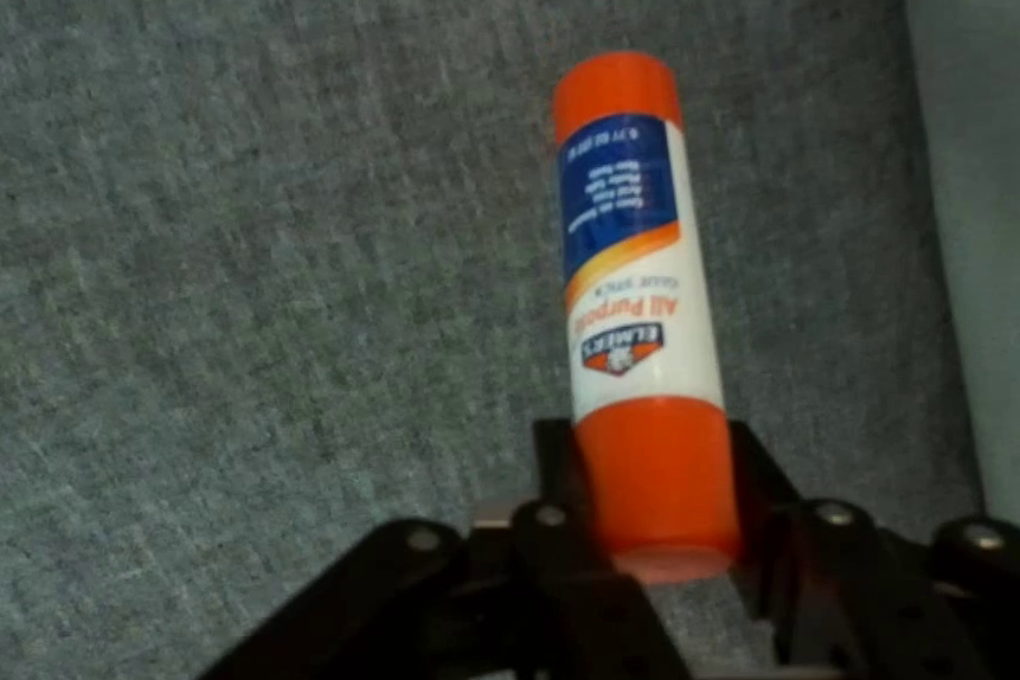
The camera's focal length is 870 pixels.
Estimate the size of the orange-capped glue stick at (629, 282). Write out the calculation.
Real span ≈ 10.5 cm
Opposite edges: (595, 57), (674, 581)
Span in pixels = √((674 - 595)² + (581 - 57)²) = 530 px
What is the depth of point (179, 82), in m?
0.22
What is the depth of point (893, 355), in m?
0.30
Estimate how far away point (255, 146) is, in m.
0.23
